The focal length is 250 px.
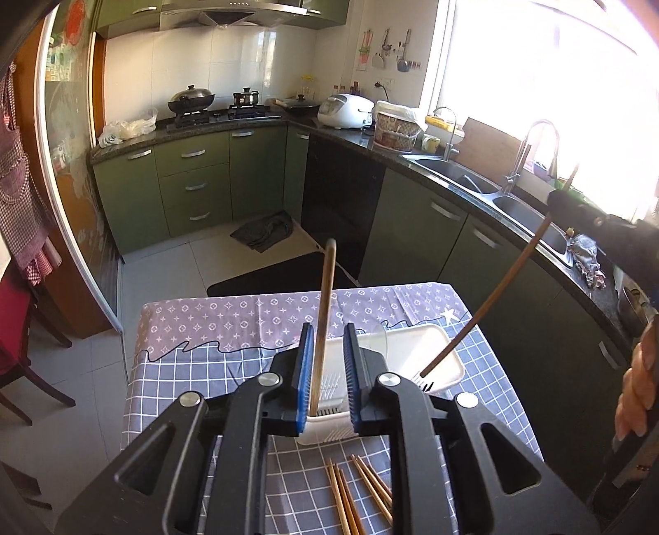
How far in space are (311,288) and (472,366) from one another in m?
1.118

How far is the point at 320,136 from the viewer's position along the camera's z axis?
1220 millimetres

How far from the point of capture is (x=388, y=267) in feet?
3.798

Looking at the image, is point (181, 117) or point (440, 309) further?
point (181, 117)

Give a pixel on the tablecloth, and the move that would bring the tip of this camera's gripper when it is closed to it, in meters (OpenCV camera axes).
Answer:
[198, 362], offset (-0.184, 0.098, 0.181)

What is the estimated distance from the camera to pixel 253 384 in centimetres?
7.5

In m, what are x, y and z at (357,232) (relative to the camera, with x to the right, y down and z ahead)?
(0.154, -0.188, 1.266)

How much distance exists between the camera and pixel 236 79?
57.21 inches

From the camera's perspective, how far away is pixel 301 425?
0.218 ft

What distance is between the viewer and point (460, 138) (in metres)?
1.094

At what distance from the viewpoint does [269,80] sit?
1.599 metres

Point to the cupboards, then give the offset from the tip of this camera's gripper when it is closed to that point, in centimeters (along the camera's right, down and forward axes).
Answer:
(194, 185), offset (-83.2, -55.9, 123.8)

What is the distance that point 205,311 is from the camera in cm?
38.0

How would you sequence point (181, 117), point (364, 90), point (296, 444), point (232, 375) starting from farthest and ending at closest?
point (364, 90) > point (181, 117) > point (232, 375) > point (296, 444)

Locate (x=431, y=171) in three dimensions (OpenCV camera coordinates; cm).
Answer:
(40.3, -38.0, 87.4)

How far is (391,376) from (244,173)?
1.695 m

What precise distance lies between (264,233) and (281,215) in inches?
9.39

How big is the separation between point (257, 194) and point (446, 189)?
1.318 m

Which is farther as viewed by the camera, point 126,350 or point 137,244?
point 137,244
